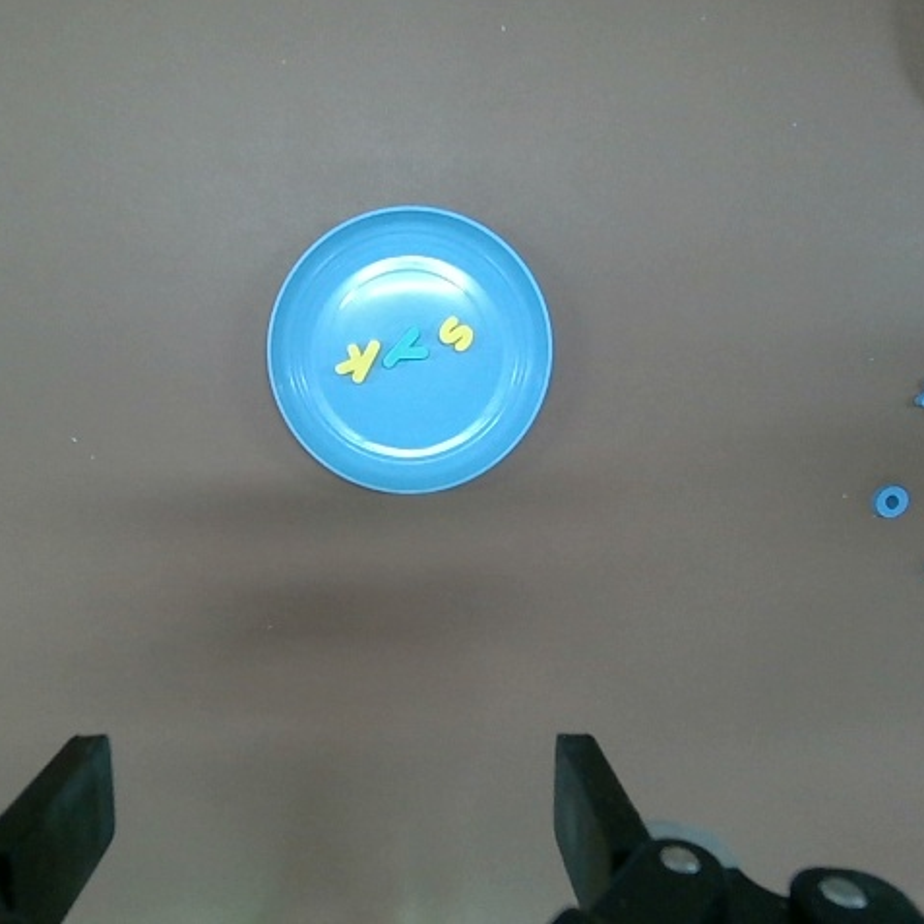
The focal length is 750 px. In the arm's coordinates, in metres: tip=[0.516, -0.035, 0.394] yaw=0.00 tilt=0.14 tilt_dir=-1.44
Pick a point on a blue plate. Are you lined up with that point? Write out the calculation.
Blue plate: at (341, 431)
Spot straight below the gripper: (359, 433)
Gap right in the image ≈ -0.013 m
Gap up in the image ≈ 0.003 m
Image right, in the arm's axes = (cos(yaw), sin(yaw)) = (cos(0.00), sin(0.00)) = (1.000, 0.000)
Image up, in the arm's axes = (-sin(yaw), cos(yaw)) = (0.000, 1.000)
Move = gap right × image right + gap up × image up = -0.013 × (1.000, 0.000) + 0.003 × (0.000, 1.000) = (-0.013, 0.003) m
Goal = tip + move = (0.516, -0.035) + (-0.013, 0.003) = (0.503, -0.032) m
Length of the move = √((-0.013)² + 0.003²) = 0.013 m
Lined up (within 0.02 m)? 0.013 < 0.02, so yes
